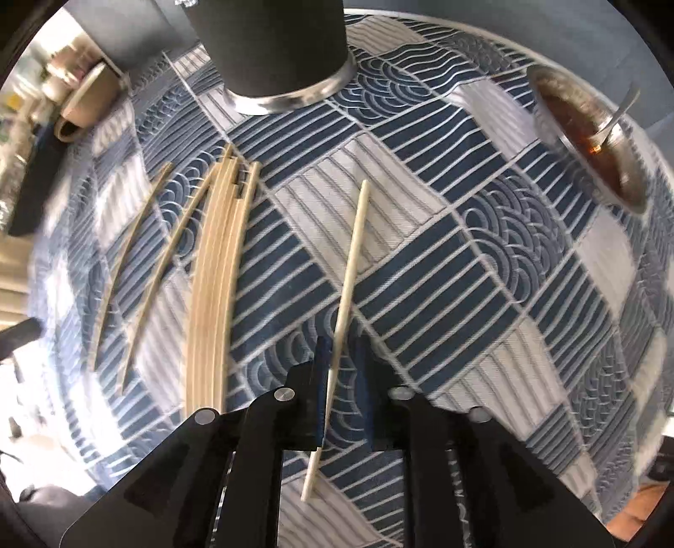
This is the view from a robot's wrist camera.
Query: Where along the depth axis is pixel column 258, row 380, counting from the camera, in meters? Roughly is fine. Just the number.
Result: 0.13
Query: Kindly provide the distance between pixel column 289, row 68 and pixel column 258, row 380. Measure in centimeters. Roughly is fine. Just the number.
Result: 20
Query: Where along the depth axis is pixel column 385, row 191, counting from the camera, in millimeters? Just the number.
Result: 139
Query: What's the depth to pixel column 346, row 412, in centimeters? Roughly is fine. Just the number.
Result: 12
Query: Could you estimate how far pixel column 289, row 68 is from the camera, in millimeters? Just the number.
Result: 128
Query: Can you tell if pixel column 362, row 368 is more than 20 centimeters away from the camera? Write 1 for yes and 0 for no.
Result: 0
